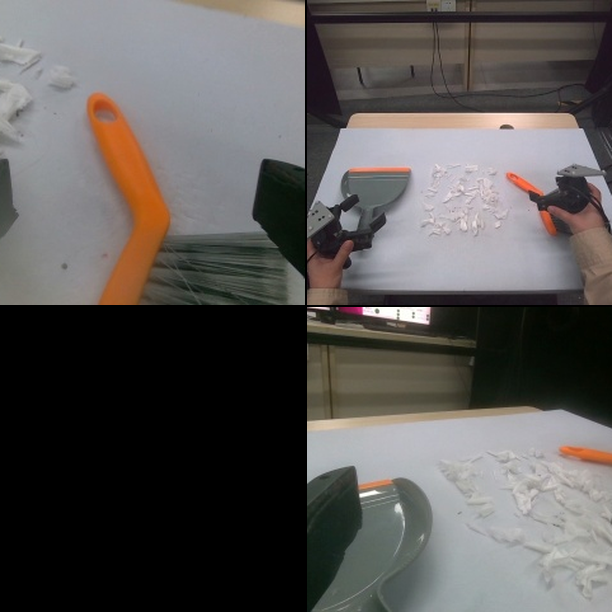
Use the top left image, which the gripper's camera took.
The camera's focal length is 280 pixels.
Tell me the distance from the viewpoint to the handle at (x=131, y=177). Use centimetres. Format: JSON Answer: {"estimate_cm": 16.6}
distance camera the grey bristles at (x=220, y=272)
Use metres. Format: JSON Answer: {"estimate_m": 0.147}
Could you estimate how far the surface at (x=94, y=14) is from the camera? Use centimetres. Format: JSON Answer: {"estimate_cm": 28.9}
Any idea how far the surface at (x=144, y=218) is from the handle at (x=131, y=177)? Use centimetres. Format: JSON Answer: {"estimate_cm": 2.6}
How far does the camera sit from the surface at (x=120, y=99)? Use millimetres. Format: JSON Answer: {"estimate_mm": 216}
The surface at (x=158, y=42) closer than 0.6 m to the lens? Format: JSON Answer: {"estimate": true}
